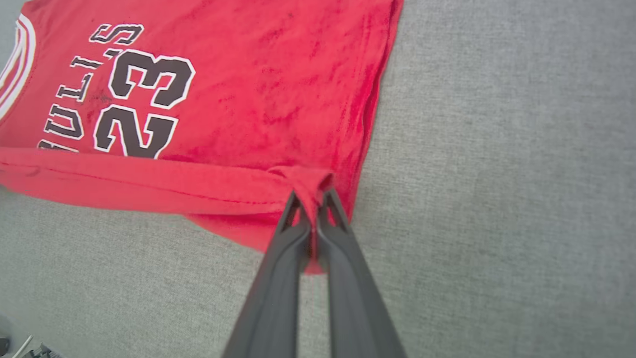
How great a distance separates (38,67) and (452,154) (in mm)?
403

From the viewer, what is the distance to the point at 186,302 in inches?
7.02

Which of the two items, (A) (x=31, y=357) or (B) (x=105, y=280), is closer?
(B) (x=105, y=280)

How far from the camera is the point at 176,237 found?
0.610 ft

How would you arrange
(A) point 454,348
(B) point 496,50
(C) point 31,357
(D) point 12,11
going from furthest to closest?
1. (C) point 31,357
2. (D) point 12,11
3. (B) point 496,50
4. (A) point 454,348

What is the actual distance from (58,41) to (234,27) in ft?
0.731

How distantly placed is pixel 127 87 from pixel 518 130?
0.281 meters

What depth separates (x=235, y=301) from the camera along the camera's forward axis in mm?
169

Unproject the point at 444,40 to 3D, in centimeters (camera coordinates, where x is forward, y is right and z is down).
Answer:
(17.0, 7.9, -8.7)

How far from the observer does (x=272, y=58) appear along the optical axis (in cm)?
18.9

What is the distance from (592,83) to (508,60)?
0.144 ft

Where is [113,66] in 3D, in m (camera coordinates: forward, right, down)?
(0.229, -0.179, -0.099)

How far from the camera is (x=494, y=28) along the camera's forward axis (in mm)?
165

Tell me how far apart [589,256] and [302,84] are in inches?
7.08

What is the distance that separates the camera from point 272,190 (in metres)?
0.139

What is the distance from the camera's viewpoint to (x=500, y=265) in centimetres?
13.8

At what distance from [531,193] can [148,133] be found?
0.824 ft

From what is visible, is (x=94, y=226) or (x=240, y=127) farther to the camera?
(x=94, y=226)

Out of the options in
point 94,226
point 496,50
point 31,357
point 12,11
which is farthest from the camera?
point 31,357

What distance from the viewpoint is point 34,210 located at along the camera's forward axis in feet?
0.753

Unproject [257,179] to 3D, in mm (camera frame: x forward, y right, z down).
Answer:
(140, -31, 0)

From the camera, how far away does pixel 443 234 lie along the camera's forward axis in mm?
147

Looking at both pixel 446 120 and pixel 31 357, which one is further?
pixel 31 357
